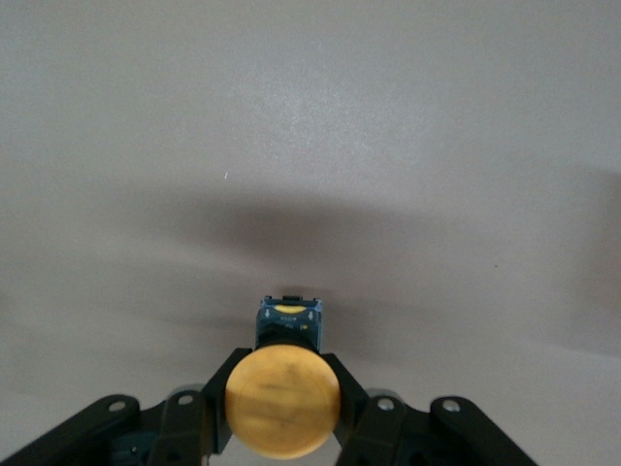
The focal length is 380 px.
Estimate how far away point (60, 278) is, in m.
0.225
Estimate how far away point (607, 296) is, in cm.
23.1
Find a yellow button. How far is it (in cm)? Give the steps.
Location: (283, 392)
Edges: (225, 401), (339, 401)
Size in the image = 339 - 225 = 114 px
Actual size ~ 3.7 cm
Distance from the camera = focal length * actual size / size in the image = 380 * 3.7 / 114 = 12.3 cm
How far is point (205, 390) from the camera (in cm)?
12.4
